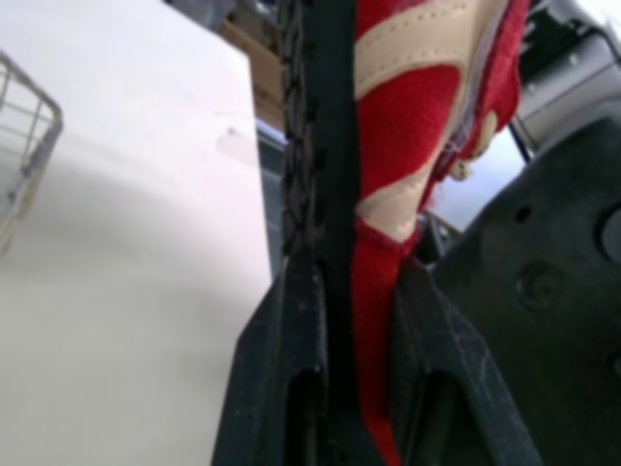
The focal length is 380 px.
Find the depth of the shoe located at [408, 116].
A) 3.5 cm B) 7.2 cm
B
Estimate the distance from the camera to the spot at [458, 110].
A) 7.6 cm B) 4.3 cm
A
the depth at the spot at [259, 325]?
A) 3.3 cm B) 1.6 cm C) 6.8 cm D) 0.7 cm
C
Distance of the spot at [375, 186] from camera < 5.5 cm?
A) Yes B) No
B
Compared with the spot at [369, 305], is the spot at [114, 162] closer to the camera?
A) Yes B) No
B
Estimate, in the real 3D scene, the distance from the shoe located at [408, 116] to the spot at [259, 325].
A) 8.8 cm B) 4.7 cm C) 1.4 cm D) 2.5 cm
B
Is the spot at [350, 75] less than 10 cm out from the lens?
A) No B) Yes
B
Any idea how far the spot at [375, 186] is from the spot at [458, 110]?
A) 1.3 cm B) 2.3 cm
B
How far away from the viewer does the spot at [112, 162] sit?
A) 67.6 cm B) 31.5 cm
B
